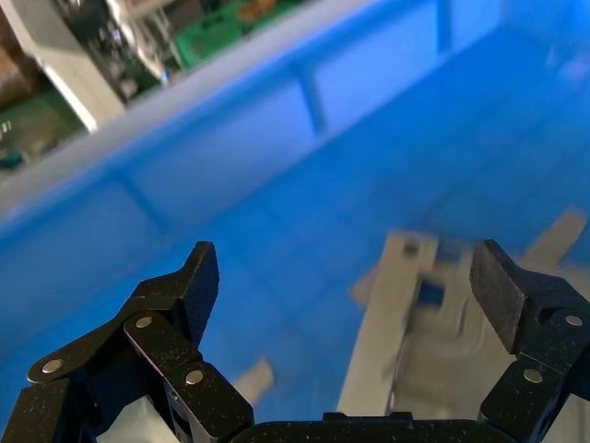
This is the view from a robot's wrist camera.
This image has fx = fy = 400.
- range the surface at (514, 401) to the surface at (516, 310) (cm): 5.0
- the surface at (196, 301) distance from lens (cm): 13.3
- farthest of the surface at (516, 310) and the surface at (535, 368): surface at (516, 310)
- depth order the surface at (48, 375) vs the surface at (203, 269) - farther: surface at (203, 269)
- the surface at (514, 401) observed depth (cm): 7.6
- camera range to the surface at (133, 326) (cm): 10.7
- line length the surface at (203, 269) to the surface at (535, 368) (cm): 10.4
